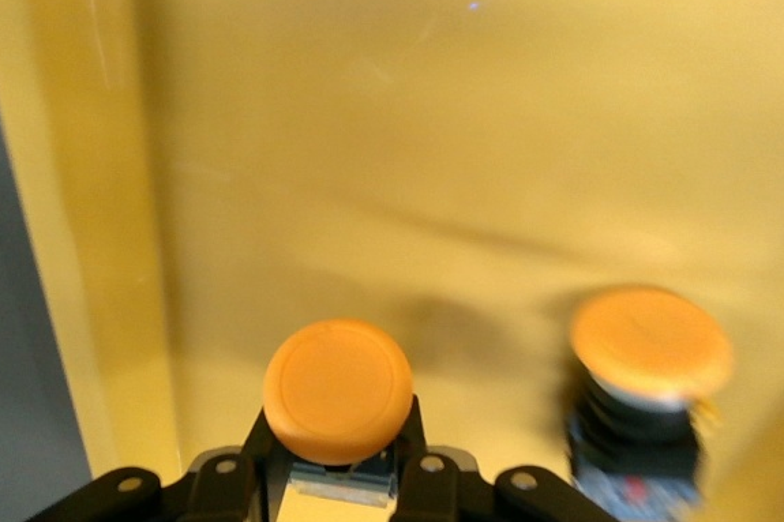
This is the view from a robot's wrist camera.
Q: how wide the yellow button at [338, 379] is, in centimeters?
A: roughly 3.7 cm
